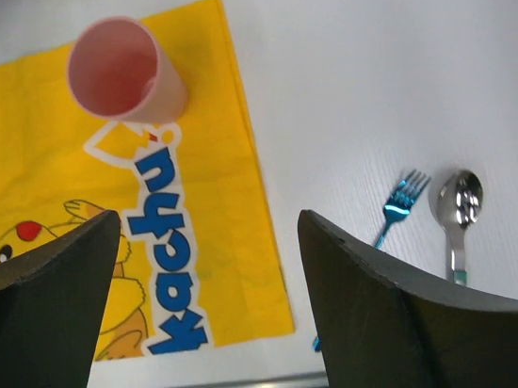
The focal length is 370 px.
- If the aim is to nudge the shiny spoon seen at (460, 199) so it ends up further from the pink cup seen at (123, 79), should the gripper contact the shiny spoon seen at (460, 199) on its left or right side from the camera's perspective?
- Left
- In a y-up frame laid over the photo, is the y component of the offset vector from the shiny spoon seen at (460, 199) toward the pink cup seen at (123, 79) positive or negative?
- Positive
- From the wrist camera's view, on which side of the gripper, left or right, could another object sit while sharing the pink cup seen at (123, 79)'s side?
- Left
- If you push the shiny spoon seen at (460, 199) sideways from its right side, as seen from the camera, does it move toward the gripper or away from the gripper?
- Toward the gripper
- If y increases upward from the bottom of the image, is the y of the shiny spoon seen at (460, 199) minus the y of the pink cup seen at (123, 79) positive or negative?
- Negative
